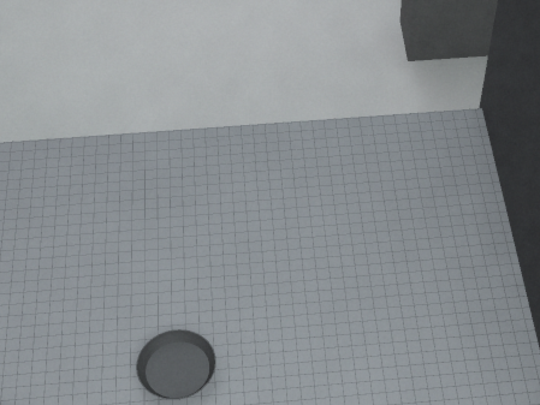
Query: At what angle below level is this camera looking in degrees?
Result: 52 deg.
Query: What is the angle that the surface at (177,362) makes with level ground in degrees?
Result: 0 deg.
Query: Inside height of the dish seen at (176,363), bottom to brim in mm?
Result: 12 millimetres.
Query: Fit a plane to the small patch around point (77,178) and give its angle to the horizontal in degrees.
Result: 0 deg.
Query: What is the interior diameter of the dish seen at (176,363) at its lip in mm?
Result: 80 millimetres.
